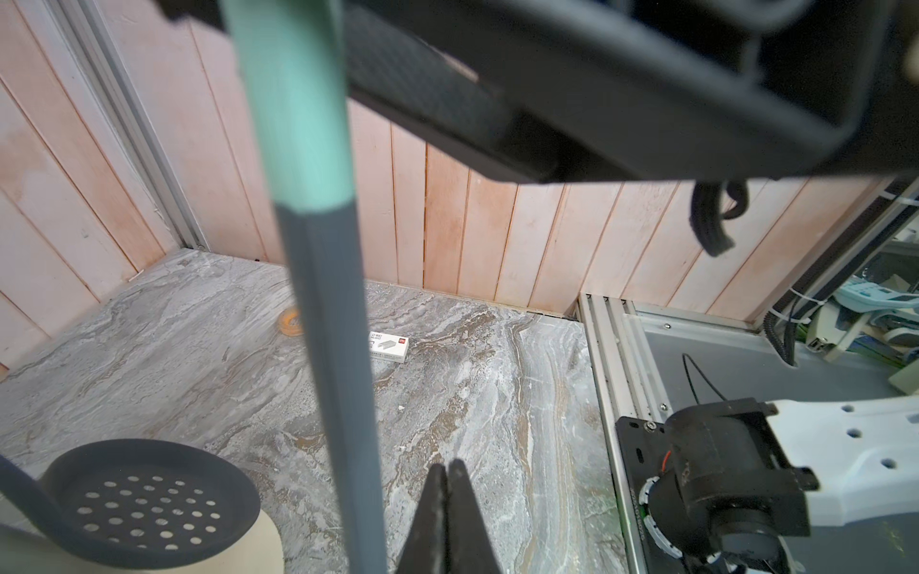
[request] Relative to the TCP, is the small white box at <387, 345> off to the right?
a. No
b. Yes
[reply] a. No
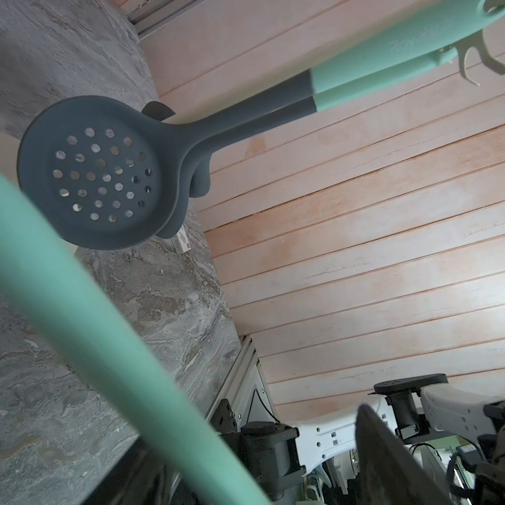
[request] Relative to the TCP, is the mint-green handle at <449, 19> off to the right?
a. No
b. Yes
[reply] b. Yes
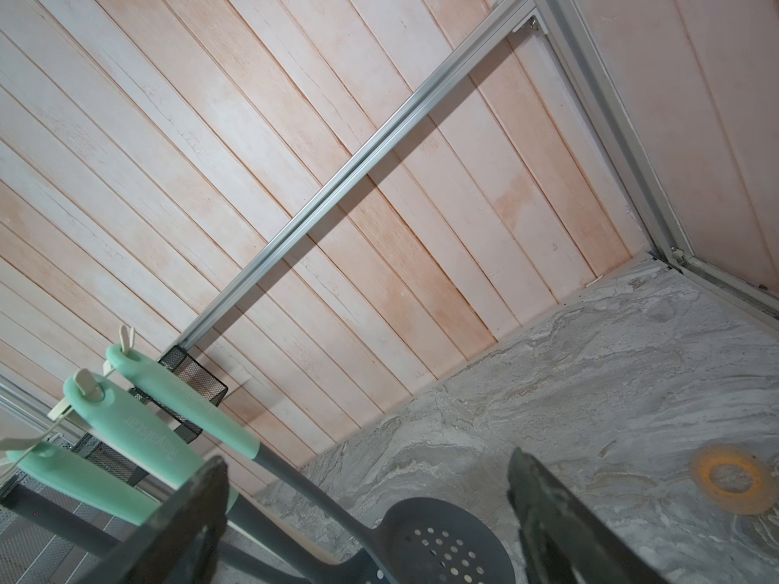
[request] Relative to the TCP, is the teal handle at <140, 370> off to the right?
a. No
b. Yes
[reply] a. No
